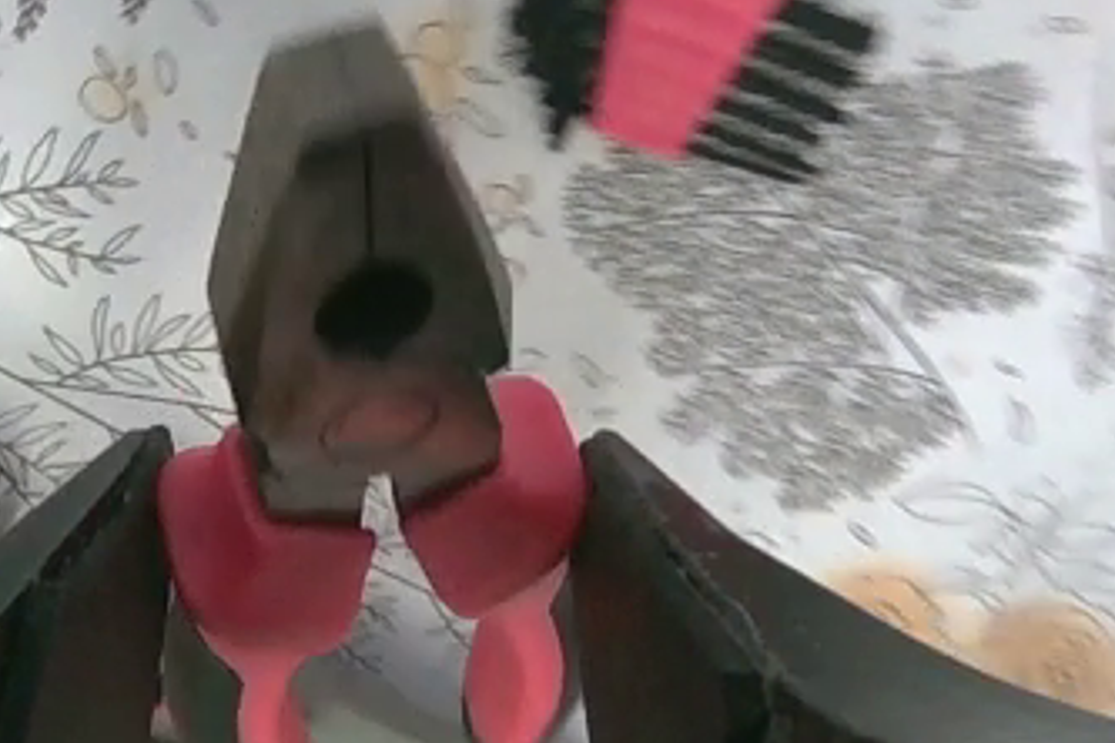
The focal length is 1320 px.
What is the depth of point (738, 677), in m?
0.08
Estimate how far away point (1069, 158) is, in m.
0.24
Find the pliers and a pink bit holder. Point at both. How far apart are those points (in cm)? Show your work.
Pliers: pixel (359, 289), depth ≈ 10.7 cm
Pink bit holder: pixel (684, 48), depth ≈ 21.9 cm
Gap across the image ≈ 6.7 cm
Depth gap = 21.9 − 10.7 = 11.2 cm
Distance = √(gap across the image² + depth gap²) = √(6.7² + 11.2²) = 13.1 cm
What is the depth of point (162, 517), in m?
0.13
